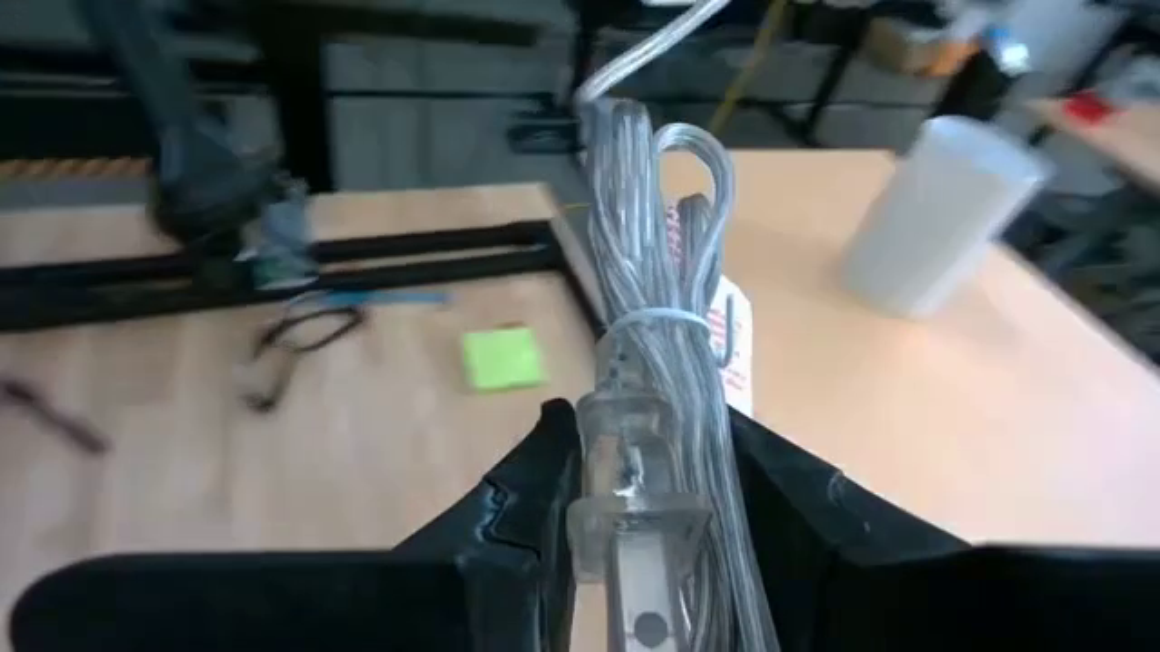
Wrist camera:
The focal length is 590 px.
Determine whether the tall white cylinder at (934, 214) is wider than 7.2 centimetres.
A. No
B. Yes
B
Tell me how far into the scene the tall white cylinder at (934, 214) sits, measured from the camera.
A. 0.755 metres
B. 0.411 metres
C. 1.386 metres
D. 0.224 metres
A
